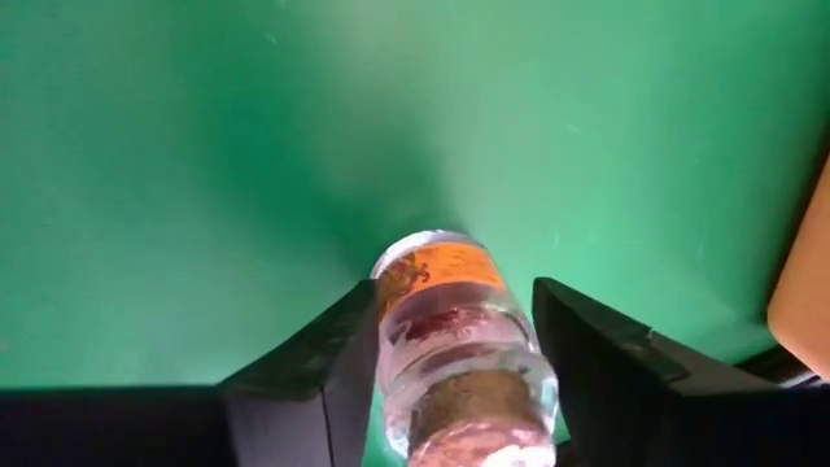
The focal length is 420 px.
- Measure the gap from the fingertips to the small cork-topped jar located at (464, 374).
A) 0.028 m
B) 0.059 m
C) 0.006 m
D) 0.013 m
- A)
